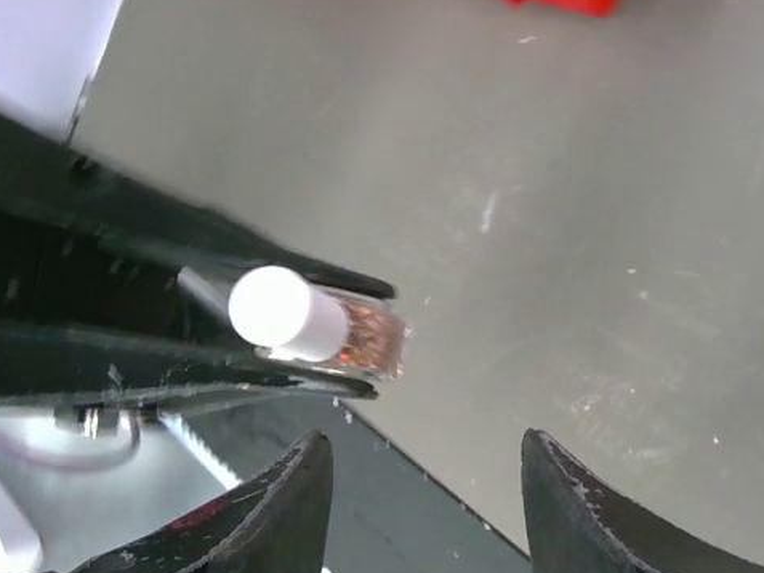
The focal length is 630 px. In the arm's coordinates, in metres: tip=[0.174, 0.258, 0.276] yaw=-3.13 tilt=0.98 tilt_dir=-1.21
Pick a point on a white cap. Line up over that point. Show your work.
White cap: at (277, 311)
Going straight down, the gripper lands at: (626, 399)
Error right in the image ≈ -0.012 m
Error up in the image ≈ 0.027 m
Image right, in the arm's axes = (cos(yaw), sin(yaw)) = (cos(-3.13), sin(-3.13)) = (-1.000, -0.012)
Image up, in the arm's axes = (-sin(yaw), cos(yaw)) = (0.012, -1.000)
Move = error right * image right + error up * image up = -0.012 * (-1.000, -0.012) + 0.027 * (0.012, -1.000) = (0.012, -0.027) m
Goal = tip + move = (0.174, 0.258) + (0.012, -0.027) = (0.186, 0.231) m
Length of the move = sqrt(0.012^2 + (-0.027)^2) = 0.030 m
Already lined up (within 0.02 m)? 0.030 >= 0.02, so no
